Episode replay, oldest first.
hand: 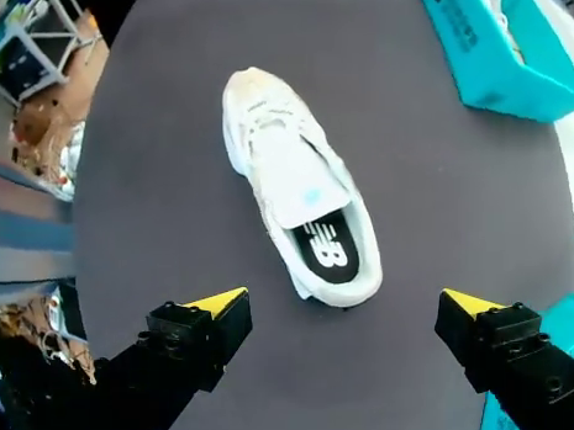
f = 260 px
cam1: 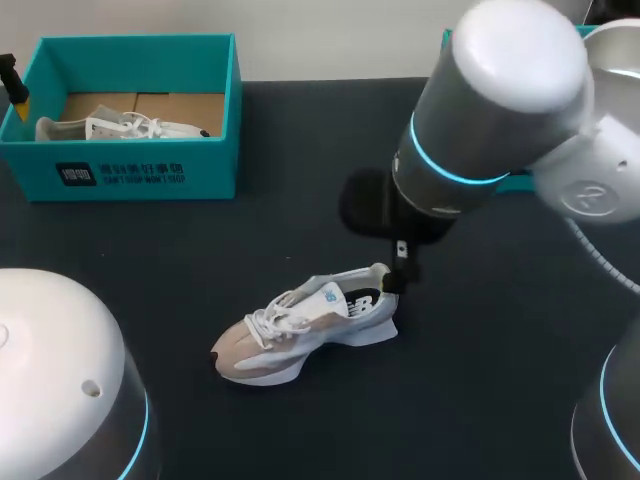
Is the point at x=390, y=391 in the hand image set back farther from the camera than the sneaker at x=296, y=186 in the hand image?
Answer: yep
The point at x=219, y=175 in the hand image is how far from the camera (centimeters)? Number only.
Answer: 31.6
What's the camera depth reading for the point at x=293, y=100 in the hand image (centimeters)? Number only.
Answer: 25.2
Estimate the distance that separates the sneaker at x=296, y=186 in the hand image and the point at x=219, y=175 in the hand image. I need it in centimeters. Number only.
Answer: 13.3
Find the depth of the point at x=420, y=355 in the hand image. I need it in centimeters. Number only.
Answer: 28.9
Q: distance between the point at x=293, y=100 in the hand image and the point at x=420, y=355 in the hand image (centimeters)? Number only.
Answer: 36.5
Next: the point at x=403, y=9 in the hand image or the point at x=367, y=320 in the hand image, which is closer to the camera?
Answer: point at x=367, y=320 in the hand image
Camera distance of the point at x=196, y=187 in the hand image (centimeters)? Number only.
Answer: 31.4
